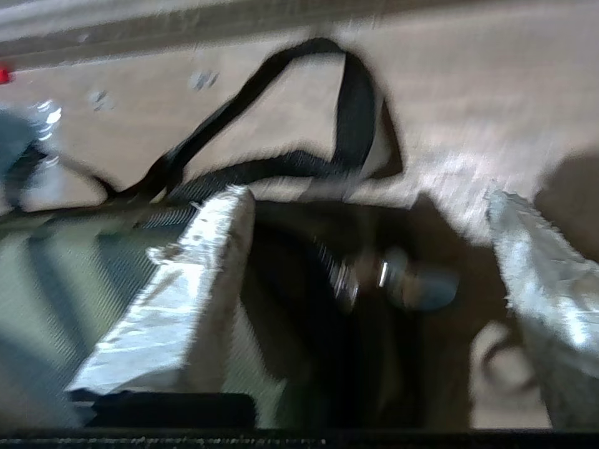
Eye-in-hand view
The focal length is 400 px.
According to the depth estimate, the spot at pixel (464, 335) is 25.9cm from the camera.
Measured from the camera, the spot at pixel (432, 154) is 26.5cm away.
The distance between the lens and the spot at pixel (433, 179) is 26.6cm.
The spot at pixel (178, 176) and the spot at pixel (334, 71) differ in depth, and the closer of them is the spot at pixel (334, 71).
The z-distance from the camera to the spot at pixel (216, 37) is 33.5cm.
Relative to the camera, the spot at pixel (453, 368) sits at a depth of 26.2cm.
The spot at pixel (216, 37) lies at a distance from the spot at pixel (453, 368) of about 31.2cm.
